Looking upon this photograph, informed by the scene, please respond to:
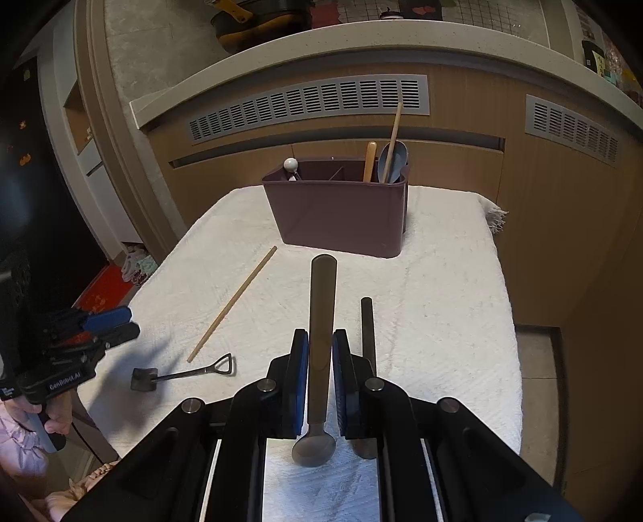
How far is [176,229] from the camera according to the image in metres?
0.78

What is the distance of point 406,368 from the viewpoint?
0.669 ft

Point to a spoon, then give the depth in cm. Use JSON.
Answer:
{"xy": [322, 321], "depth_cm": 11.6}

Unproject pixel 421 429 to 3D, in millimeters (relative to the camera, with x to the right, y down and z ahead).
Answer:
(31, 49, 61)

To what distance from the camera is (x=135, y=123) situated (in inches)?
19.83

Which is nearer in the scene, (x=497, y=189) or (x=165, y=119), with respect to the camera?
(x=497, y=189)

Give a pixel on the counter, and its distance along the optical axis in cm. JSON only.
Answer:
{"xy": [442, 281], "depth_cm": 26.9}

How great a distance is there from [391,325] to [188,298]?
0.28 meters

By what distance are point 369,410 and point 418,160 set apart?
472 millimetres

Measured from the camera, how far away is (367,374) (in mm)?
85

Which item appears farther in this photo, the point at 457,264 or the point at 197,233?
the point at 197,233

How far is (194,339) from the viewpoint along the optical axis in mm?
268

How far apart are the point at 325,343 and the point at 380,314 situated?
5.92 inches

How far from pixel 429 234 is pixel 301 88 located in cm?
36.8

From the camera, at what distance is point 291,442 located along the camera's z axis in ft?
0.56

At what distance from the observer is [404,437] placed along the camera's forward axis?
0.170ft

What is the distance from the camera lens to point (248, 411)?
2.56 inches

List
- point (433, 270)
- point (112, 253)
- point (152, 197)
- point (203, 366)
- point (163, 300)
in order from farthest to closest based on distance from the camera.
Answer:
1. point (112, 253)
2. point (152, 197)
3. point (163, 300)
4. point (433, 270)
5. point (203, 366)

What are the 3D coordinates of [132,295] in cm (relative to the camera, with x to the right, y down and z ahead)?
(-117.5, 14.3, 121.9)
